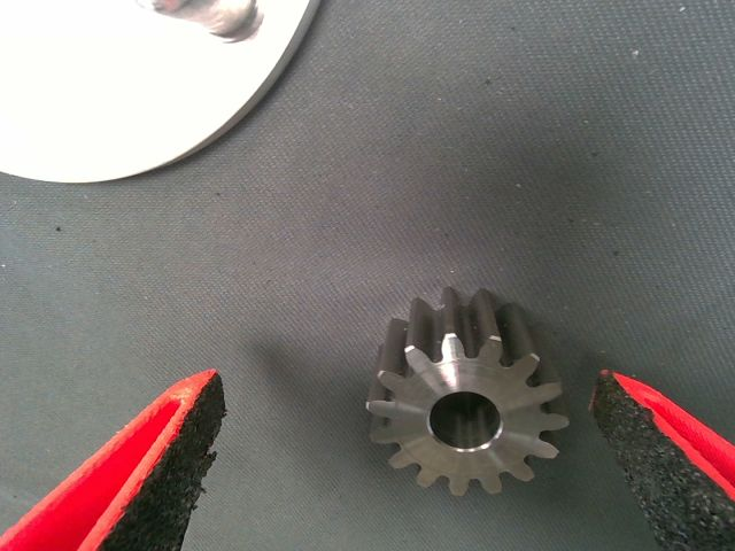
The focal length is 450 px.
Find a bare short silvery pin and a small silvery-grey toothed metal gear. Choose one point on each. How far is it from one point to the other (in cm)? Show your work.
Bare short silvery pin: pixel (233, 20), depth: about 8.4 cm
Small silvery-grey toothed metal gear: pixel (432, 410), depth: about 10.1 cm
Gap across the image: about 8.9 cm
Depth gap = 10.1 - 8.4 = 1.7 cm
Straight-line distance = sqrt(gap across the image^2 + depth gap^2) = sqrt(8.9^2 + 1.7^2) = 9.1 cm
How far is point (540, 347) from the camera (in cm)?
9.6
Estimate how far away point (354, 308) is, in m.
0.11
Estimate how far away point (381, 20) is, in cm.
8.9
